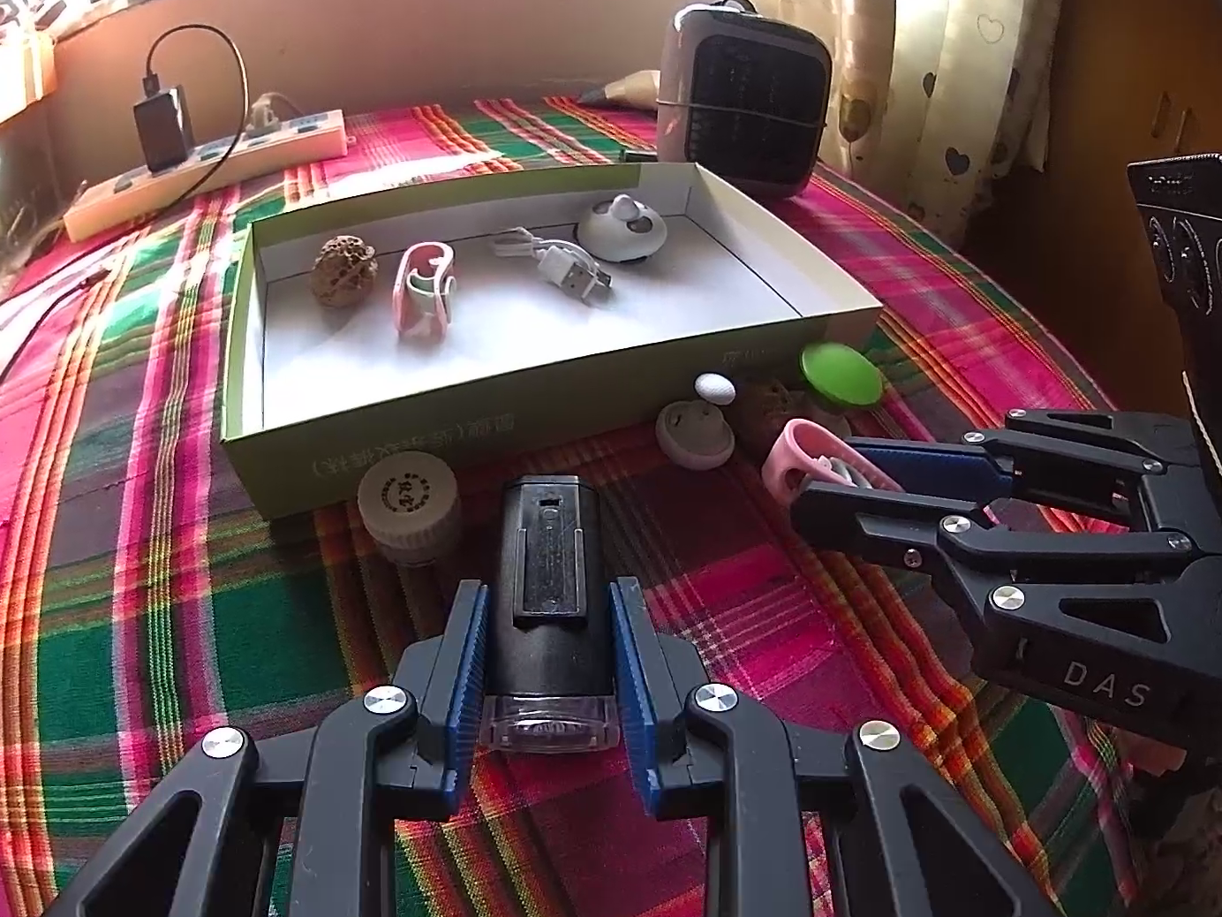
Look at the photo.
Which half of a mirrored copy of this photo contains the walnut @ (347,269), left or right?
right
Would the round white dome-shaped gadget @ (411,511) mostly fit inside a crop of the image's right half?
no
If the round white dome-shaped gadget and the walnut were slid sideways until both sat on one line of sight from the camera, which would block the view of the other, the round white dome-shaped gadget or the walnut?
the round white dome-shaped gadget
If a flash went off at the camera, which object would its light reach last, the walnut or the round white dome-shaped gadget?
the walnut
